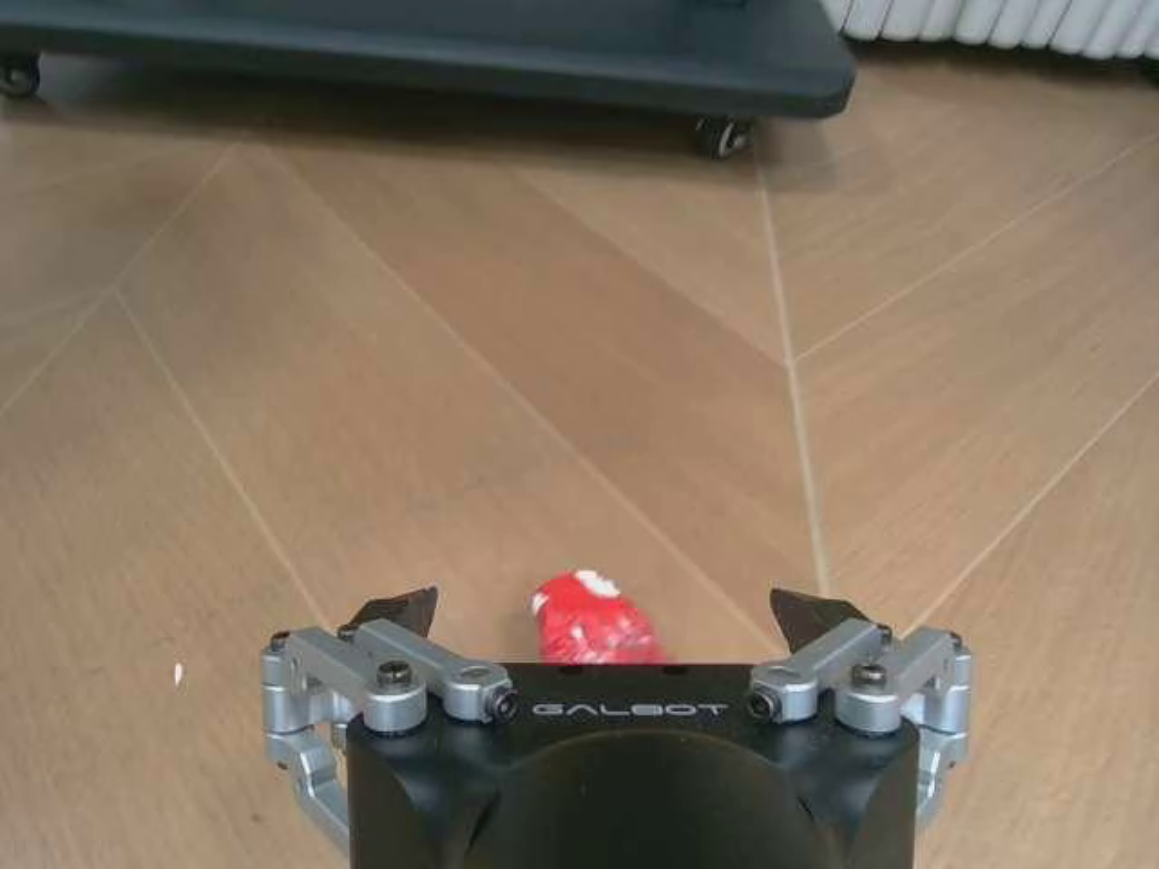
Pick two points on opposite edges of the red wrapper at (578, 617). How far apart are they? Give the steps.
Physical size ≈ 4.2 cm
Edges: (533, 617), (645, 617)
Size in the image = 645 − 533 = 112 px
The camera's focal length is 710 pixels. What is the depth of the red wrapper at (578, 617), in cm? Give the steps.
Distance from the camera = focal length × physical size / size in the image = 710 × 4.2 / 112 = 26.6 cm
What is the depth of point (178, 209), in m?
0.480
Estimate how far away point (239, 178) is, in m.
0.510
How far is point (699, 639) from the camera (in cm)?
29.9
